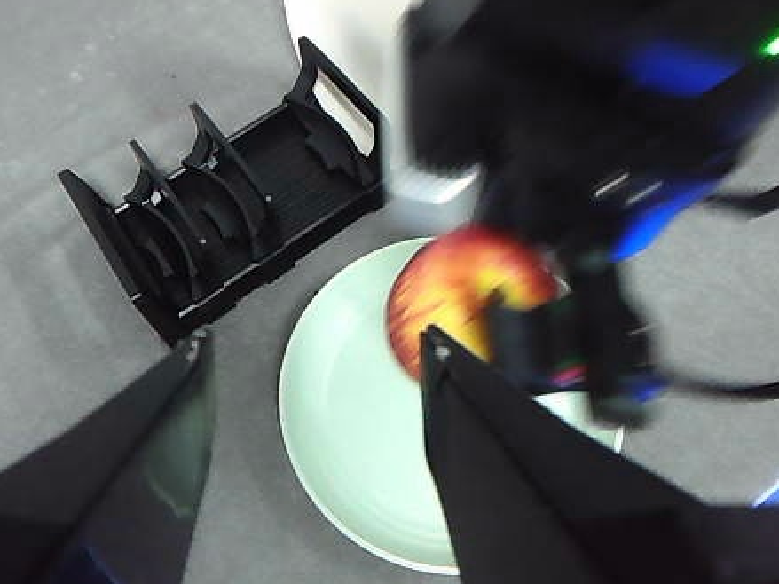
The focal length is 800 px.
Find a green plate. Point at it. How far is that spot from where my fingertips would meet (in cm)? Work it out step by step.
Where the fingertips would meet: pixel (317, 355), depth ≈ 13.3 cm
Green plate: pixel (350, 412), depth ≈ 50.2 cm
Forward = object depth - fingertip depth = 50.2 - 13.3 = 36.9 cm
Right of the fingertips ≈ 2.0 cm
Down from the fingertips ≈ 11.0 cm
Distance = √(forward² + right² + down²) = √(36.9² + 2.0² + 11.0²) = 38.6 cm
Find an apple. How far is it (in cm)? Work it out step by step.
Pixel: (472, 267)
Opposite edges: (398, 357), (521, 241)
Apparent size = √((521 - 398)² + (357 - 241)²) = 169 px
Actual size ≈ 6.5 cm
Depth = focal length × actual size / apparent size = 800 × 6.5 / 169 = 30.8 cm
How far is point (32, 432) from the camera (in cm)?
53.1
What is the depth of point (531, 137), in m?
0.248
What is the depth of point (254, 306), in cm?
55.7
